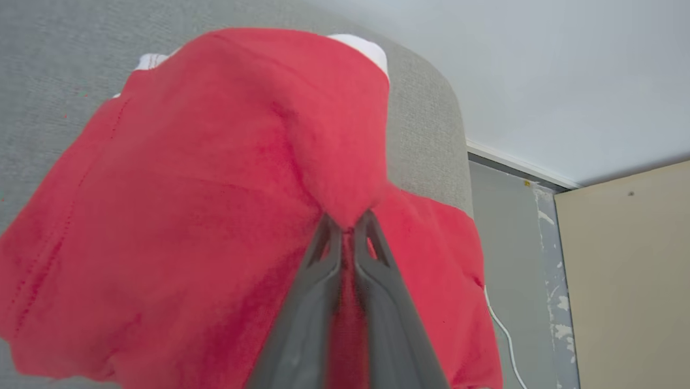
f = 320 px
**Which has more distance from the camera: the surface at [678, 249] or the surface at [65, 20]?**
surface at [678, 249]

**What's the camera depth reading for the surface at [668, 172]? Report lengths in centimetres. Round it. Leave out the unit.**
70

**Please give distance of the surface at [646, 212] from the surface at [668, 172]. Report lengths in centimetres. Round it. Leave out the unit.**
10

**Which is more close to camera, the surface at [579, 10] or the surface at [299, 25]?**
surface at [299, 25]

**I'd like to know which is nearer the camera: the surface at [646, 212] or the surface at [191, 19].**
surface at [191, 19]

